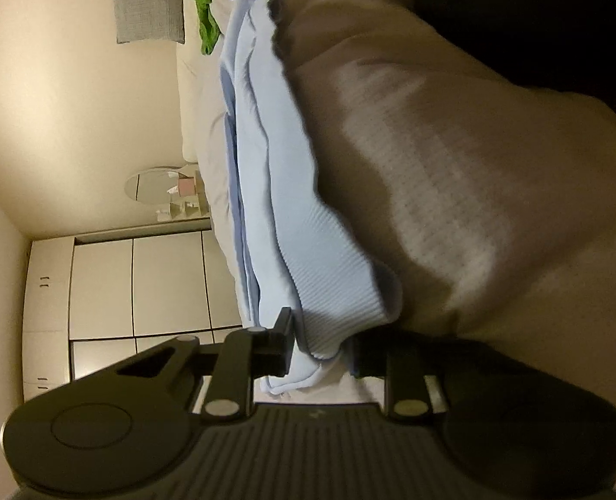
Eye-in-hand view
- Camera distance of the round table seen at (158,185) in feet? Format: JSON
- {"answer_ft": 6.8}
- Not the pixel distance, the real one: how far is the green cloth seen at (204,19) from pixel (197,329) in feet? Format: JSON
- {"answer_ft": 5.6}
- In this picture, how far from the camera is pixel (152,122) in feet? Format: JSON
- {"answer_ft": 5.6}
